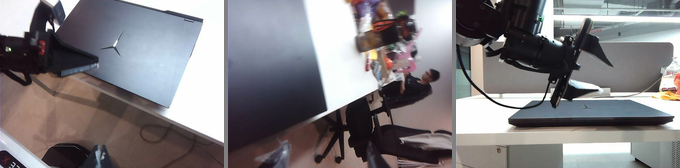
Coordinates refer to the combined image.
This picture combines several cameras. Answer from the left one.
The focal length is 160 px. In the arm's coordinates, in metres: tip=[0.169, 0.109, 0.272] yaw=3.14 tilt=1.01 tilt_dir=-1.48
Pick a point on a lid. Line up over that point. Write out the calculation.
Lid: at (140, 49)
Spot straight below the gripper: (138, 161)
Offset right in the image ≈ 0.036 m
Offset up in the image ≈ 0.248 m
Image right, in the arm's axes = (cos(yaw), sin(yaw)) = (cos(3.14), sin(3.14)) = (-1.000, 0.002)
Image up, in the arm's axes = (-sin(yaw), cos(yaw)) = (-0.002, -1.000)
Move = offset right * image right + offset up * image up = 0.036 * (-1.000, 0.002) + 0.248 * (-0.002, -1.000) = (-0.036, -0.248) m
Target = tip + move = (0.169, 0.109) + (-0.036, -0.248) = (0.133, -0.139) m
Length of the move = sqrt((-0.036)^2 + (-0.248)^2) = 0.251 m
Already lined up (within 0.02 m)? 0.251 >= 0.02, so no
